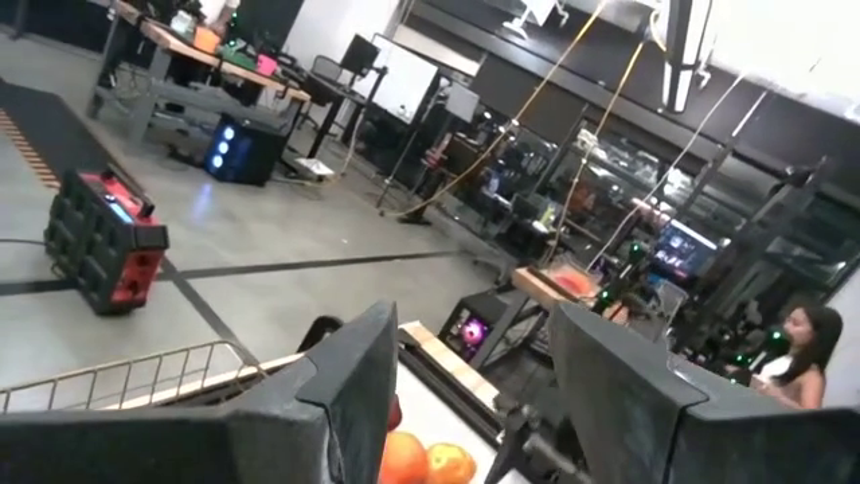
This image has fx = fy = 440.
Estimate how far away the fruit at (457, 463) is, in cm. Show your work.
Actual span ≈ 6.9 cm
Opposite edges: (429, 463), (475, 463)
Apparent span = 475 − 429 = 46 px
Distance = focal length × actual span / apparent span = 440 × 6.9 / 46 = 66.0 cm
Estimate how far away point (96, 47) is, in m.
4.222
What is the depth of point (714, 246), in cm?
313.3
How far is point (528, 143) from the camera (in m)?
4.934
